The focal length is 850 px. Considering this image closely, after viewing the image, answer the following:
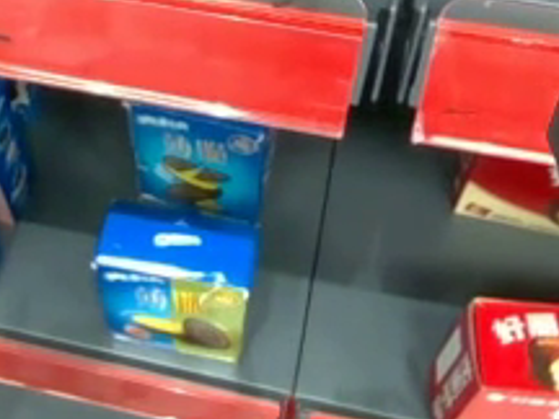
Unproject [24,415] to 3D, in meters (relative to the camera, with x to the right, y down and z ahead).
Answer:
(-0.273, 0.219, 0.895)

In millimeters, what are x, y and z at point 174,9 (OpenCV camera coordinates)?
(-31, -58, 242)

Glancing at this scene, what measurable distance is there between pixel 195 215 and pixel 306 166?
0.664 feet

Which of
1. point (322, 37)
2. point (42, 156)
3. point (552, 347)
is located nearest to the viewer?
point (322, 37)

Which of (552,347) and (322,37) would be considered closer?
(322,37)

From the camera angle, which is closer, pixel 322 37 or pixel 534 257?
pixel 322 37

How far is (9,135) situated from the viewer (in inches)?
21.70

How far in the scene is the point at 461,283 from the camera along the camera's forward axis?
62.5 cm

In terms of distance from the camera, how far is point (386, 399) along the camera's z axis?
1.901ft

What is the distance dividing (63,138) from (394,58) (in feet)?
1.392

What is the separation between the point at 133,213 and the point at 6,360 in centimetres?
17.9

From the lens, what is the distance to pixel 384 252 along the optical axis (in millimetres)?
631

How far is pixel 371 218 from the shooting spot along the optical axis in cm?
64.2

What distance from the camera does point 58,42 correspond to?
0.253m

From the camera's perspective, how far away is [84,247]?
23.14 inches

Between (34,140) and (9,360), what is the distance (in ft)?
0.536

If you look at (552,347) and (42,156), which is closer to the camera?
(552,347)

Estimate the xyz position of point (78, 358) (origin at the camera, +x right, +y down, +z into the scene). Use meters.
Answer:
(-0.135, 0.099, 0.563)

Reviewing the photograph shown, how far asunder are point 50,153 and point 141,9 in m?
0.400

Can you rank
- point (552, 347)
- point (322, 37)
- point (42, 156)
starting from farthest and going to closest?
point (42, 156) → point (552, 347) → point (322, 37)

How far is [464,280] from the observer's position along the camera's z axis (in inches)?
24.65

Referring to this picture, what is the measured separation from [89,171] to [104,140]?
1.16 inches

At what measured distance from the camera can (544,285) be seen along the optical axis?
62.9 cm
